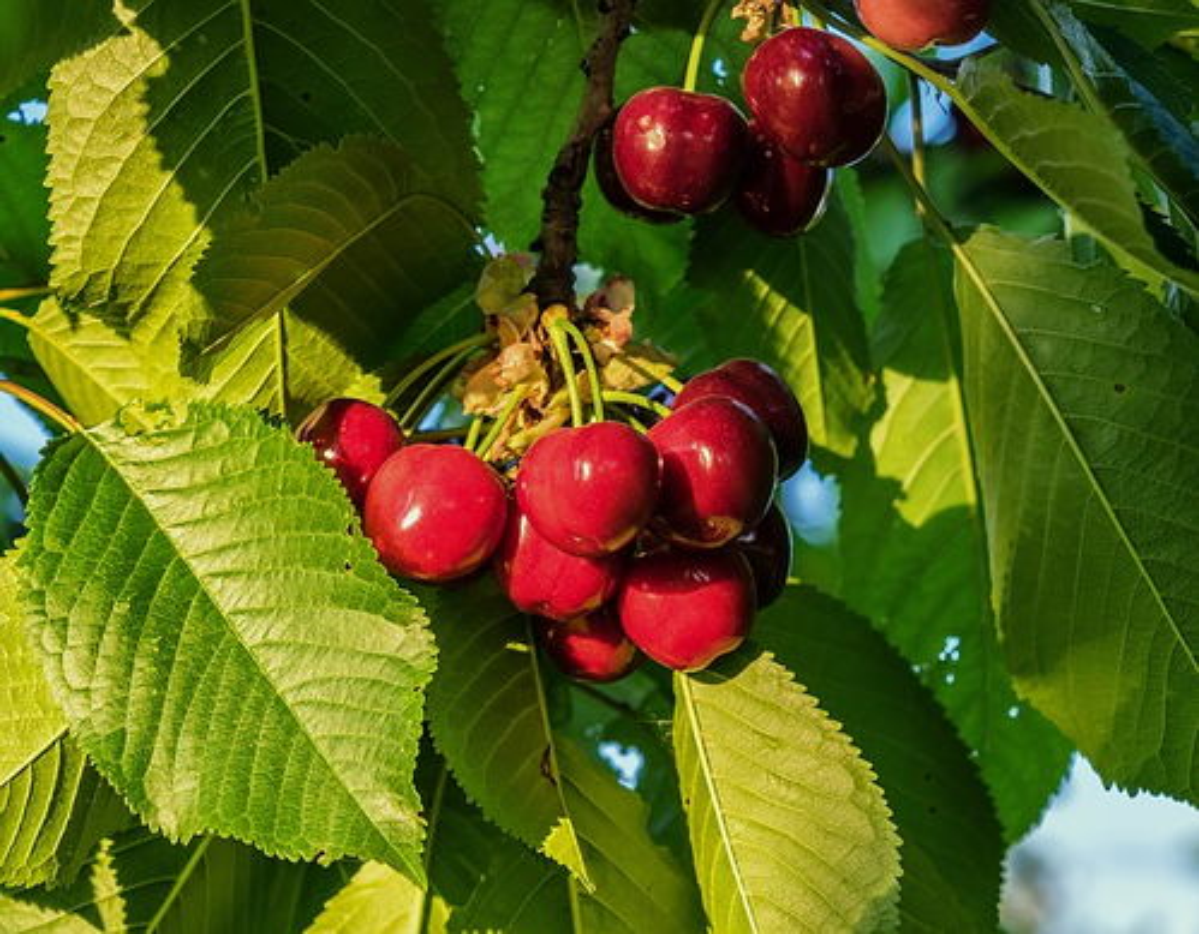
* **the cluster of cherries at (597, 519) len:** 65 millimeters
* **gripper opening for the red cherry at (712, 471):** 22 millimeters
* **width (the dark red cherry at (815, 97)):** 23 millimeters
